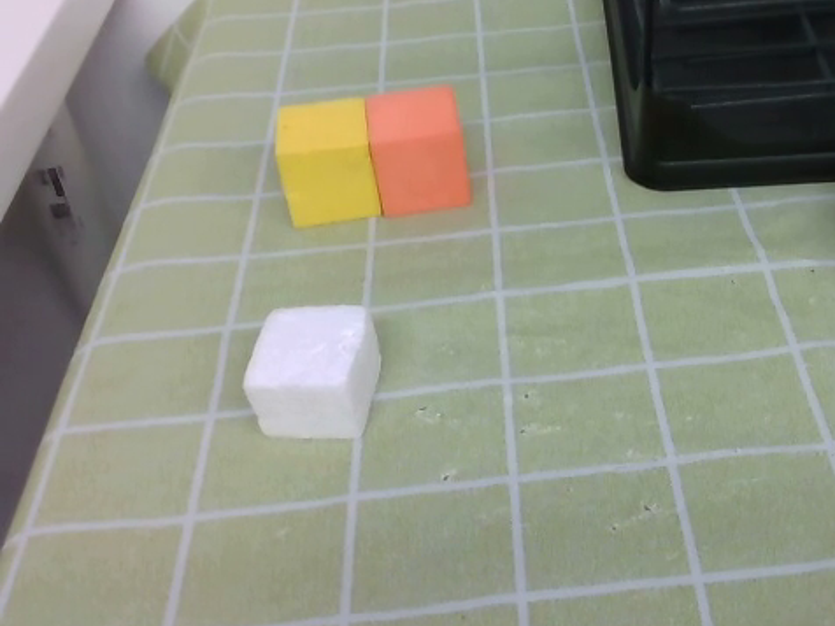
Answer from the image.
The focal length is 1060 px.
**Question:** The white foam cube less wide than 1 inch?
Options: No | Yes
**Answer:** No

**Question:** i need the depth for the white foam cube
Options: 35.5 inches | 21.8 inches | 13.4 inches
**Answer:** 13.4 inches

